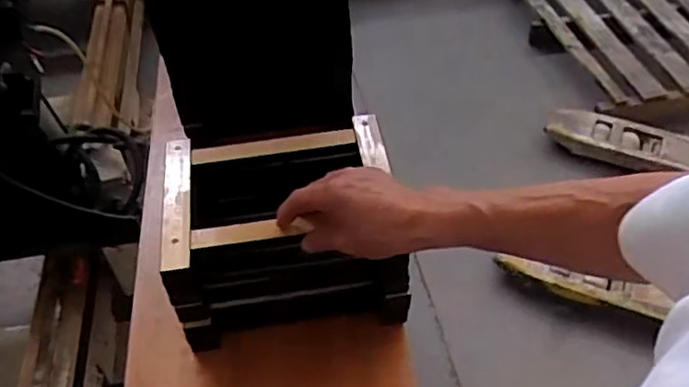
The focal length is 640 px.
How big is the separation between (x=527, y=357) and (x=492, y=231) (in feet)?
4.42

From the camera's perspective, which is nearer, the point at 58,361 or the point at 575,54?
the point at 58,361

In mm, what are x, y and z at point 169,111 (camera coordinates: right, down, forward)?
(-259, -122, 946)

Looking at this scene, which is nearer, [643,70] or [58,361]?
[58,361]

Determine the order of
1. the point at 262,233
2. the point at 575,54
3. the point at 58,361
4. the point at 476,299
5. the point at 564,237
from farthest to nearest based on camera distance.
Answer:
the point at 575,54 > the point at 476,299 > the point at 58,361 > the point at 262,233 > the point at 564,237

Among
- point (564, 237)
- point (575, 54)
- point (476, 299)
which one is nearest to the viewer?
point (564, 237)

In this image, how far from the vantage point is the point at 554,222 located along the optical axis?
1.718ft

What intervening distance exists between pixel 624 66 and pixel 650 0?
1.133ft

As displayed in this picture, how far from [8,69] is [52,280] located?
51.4 cm

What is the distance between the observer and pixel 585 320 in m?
1.73

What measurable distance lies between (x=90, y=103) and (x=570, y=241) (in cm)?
226.6

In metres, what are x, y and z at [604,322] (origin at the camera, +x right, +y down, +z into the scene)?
(0.699, 0.348, 1.719)

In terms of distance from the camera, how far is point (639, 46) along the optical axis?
242.9 cm

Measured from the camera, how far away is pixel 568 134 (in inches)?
84.54

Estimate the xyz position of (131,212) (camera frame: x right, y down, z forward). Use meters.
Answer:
(-0.539, 0.048, 1.618)

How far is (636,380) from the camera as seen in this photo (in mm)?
1670

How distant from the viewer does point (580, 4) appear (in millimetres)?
2471

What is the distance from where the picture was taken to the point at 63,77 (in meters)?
2.31

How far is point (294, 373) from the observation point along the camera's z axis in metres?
0.70

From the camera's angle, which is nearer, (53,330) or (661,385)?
(661,385)

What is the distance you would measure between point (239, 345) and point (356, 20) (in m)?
1.80

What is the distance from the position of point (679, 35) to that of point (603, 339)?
53.80 inches

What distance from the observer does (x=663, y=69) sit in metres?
2.33
